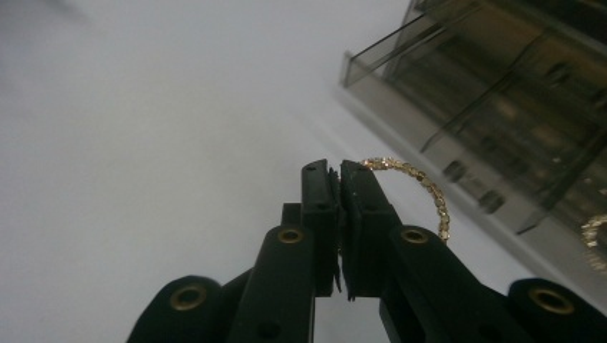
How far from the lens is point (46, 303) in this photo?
0.570 feet

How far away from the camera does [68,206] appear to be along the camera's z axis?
0.204m

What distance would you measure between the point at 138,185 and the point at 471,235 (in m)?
0.232

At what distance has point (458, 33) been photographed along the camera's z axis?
0.208m

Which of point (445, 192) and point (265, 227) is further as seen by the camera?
point (445, 192)

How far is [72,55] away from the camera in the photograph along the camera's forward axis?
10.83 inches

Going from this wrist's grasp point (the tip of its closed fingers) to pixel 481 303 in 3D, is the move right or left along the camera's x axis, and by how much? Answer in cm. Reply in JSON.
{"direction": "right", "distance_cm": 2.0}

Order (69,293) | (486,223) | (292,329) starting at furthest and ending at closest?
(486,223)
(69,293)
(292,329)

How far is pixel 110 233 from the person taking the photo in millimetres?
196

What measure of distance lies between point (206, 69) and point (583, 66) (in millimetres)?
264

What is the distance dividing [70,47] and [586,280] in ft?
1.447

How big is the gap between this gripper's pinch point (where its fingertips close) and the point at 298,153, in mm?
127

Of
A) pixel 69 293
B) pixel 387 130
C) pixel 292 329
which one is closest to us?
pixel 292 329

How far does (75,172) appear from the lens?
0.217 m

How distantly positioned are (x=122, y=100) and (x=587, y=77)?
12.35 inches

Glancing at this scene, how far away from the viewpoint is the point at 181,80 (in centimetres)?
26.8

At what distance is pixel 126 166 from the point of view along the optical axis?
0.222 metres

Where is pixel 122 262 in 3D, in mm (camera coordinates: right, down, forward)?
(-110, 55, 188)

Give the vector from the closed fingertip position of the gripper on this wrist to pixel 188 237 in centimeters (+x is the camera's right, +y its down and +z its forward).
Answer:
(-8.2, 3.6, 8.6)

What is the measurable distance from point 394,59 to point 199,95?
6.50 inches

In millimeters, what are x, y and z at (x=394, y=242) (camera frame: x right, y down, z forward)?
(20, 15, 67)

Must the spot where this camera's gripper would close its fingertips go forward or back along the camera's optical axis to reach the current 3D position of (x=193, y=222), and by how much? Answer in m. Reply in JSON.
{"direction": "forward", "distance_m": 0.091}

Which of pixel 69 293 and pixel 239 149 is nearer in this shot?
pixel 69 293

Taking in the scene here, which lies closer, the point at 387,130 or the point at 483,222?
the point at 483,222

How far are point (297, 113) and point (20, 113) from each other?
21.4 centimetres

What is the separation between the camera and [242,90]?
267mm

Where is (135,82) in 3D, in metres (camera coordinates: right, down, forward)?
(-0.143, -0.076, 0.264)
